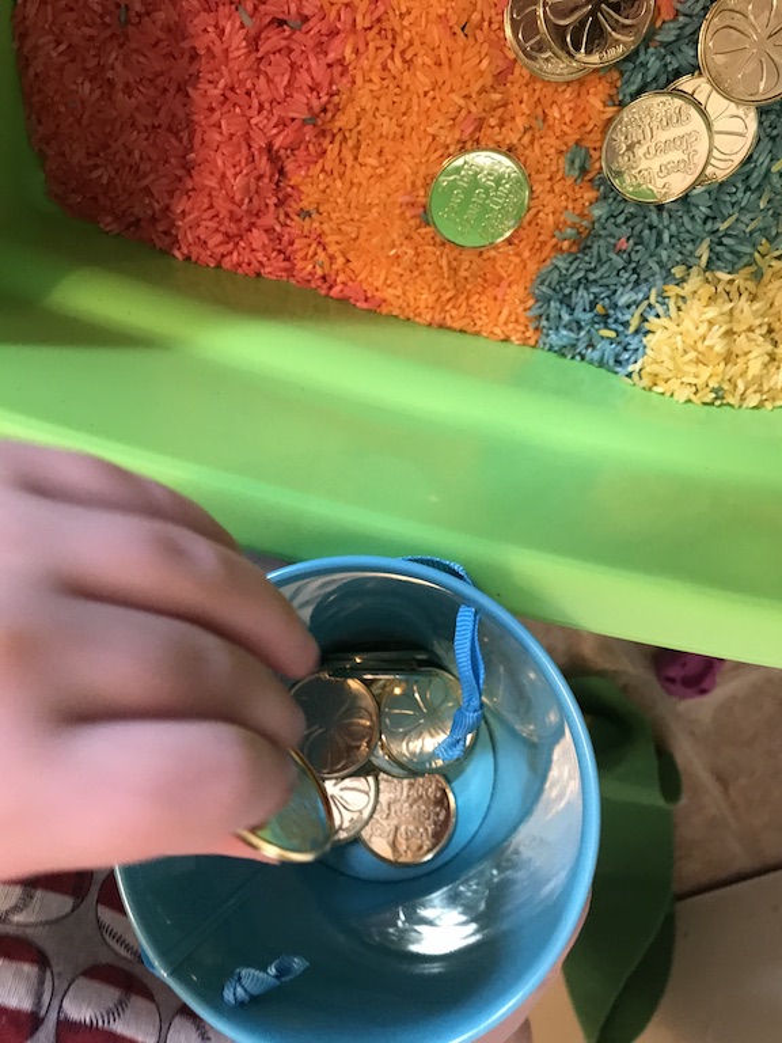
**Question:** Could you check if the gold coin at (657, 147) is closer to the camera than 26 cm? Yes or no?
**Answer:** no

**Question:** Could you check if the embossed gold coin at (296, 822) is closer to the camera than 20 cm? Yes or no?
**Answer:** no

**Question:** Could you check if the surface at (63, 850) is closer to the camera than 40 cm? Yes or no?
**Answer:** yes

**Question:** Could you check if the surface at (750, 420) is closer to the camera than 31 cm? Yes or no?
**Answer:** no

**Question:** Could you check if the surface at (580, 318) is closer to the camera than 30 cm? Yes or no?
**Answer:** no

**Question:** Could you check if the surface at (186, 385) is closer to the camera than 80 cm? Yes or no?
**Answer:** yes

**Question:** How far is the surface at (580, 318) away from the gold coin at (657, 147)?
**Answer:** 6.3 cm

